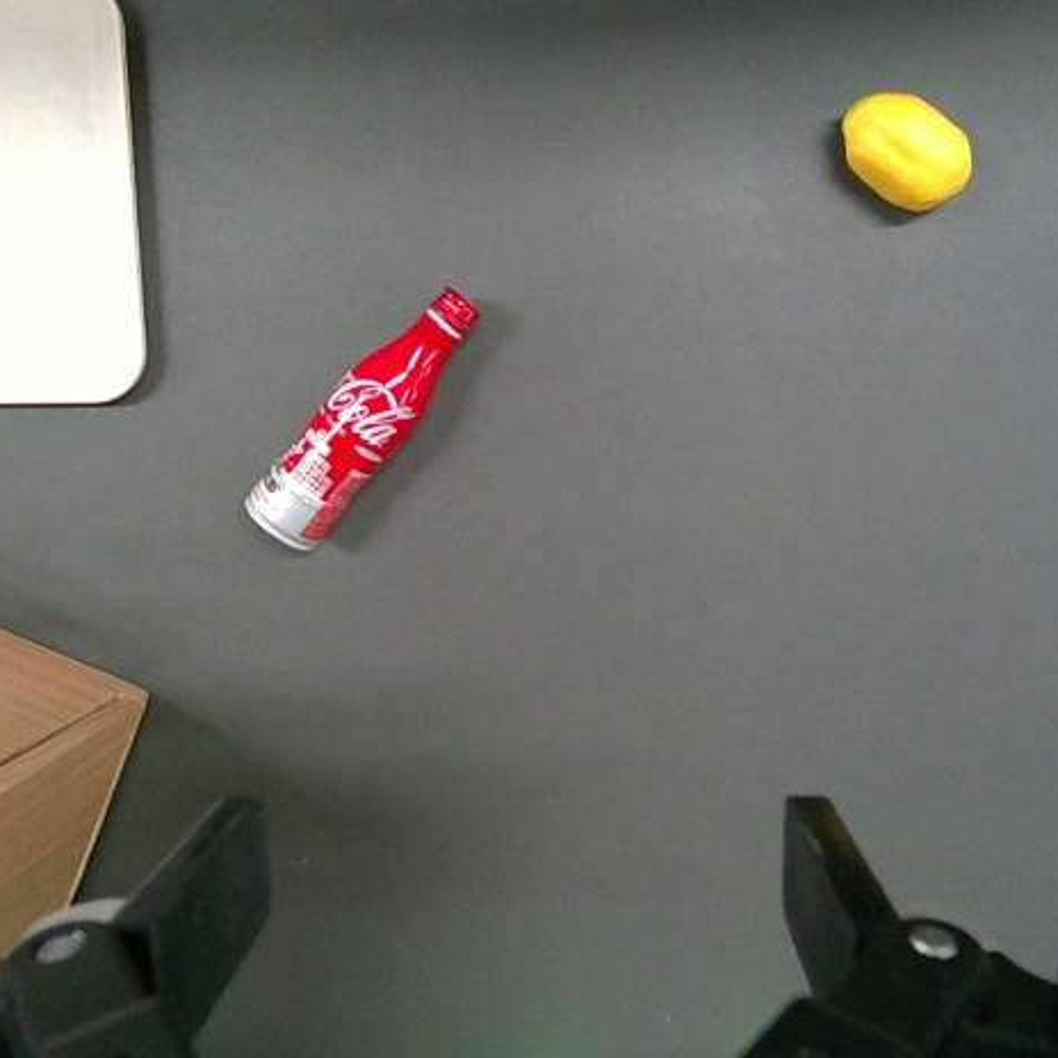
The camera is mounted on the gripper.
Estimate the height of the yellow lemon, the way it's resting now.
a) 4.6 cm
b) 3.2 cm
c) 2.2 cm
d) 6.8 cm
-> a
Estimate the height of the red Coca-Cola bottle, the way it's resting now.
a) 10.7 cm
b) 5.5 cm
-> b
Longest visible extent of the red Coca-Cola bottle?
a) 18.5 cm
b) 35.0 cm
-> a
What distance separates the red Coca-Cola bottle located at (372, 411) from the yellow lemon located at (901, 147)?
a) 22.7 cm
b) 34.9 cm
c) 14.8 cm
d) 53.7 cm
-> b
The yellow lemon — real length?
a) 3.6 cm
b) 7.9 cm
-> b
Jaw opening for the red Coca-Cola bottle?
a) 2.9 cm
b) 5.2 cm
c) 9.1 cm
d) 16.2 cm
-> b
